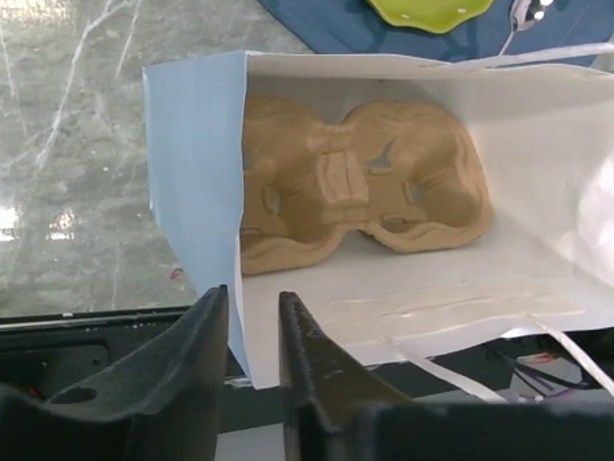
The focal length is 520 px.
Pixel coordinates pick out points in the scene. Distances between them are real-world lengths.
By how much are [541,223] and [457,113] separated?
0.324ft

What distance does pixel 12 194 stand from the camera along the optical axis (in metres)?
0.37

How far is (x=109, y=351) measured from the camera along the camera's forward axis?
0.09m

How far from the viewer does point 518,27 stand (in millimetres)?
505

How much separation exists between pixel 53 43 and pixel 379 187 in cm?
25.3

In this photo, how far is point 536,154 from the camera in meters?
0.32

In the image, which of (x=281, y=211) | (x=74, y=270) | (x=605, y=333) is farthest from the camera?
(x=605, y=333)

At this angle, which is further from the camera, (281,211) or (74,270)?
(74,270)

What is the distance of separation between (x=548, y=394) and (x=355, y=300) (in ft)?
1.69

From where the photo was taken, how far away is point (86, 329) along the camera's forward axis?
41.1cm

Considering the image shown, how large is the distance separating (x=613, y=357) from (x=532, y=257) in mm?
283

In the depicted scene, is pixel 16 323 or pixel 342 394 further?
pixel 16 323

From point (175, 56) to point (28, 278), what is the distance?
0.21 metres

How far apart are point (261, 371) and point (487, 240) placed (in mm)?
209

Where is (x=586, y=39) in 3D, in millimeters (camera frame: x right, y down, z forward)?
(287, -196, 550)

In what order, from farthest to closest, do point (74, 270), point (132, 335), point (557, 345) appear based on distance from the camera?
point (557, 345)
point (132, 335)
point (74, 270)

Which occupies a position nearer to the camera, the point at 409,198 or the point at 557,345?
the point at 409,198

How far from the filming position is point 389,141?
1.184 feet

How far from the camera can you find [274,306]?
0.25 m

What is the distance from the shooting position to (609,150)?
0.908 feet

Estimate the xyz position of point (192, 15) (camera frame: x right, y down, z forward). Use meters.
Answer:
(-0.087, -0.163, 0.390)

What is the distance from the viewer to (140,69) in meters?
0.38

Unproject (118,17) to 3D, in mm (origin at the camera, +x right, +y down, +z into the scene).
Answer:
(-137, -155, 369)
